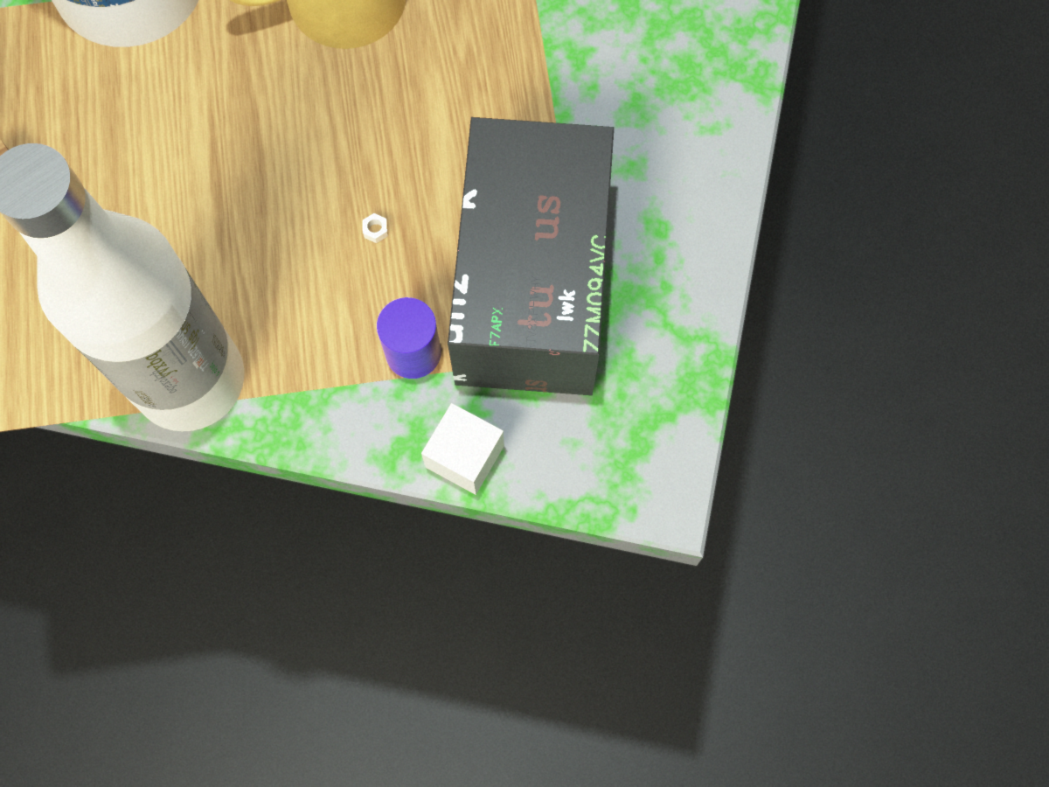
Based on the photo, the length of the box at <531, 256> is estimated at 0.136m.
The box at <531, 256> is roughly 0.072m across.
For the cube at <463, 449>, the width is 0.033m.
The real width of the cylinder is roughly 0.028m.
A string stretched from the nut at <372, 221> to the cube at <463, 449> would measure 0.147m.
